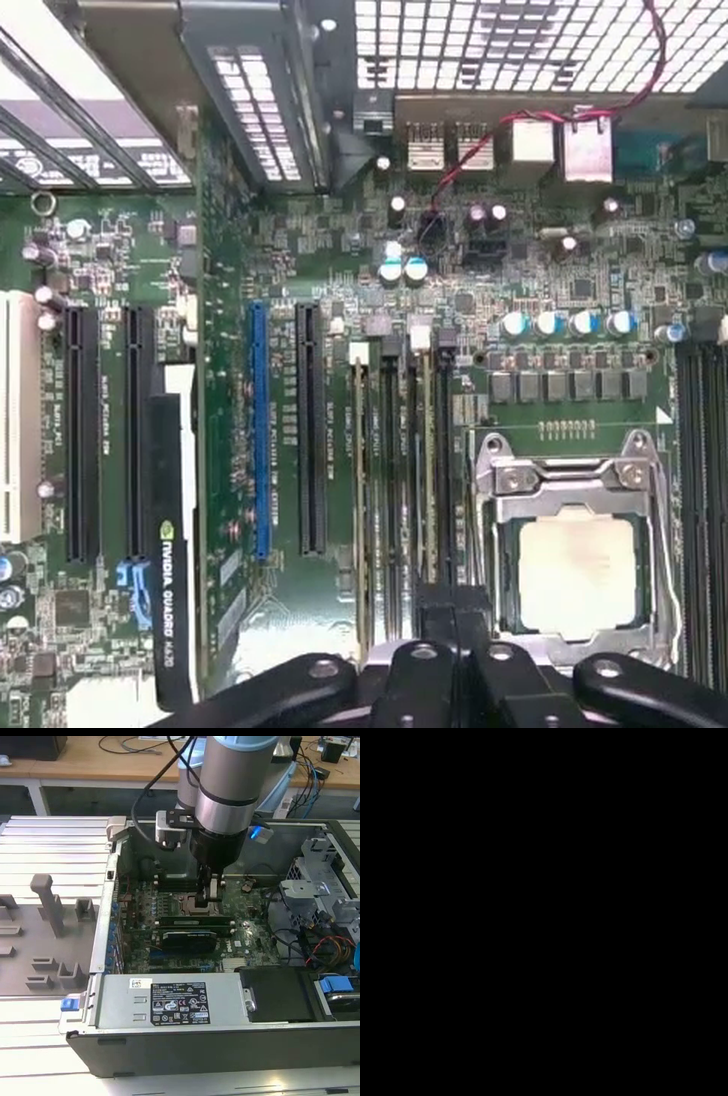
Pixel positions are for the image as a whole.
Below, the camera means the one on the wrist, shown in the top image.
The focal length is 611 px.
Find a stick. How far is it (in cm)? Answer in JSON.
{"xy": [424, 478], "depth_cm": 22.4}
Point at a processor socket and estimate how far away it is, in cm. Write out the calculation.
Position in the image: (581, 573)
Edges: (484, 551), (669, 547)
Apparent span = √((669 − 484)² + (551 − 547)²) = 185 px
Actual span ≈ 7.0 cm
Depth = focal length × actual span ÷ apparent span = 611 × 7.0 ÷ 185 = 23.1 cm
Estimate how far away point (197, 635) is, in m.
0.15
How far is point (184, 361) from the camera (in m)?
0.16
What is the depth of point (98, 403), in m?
0.22
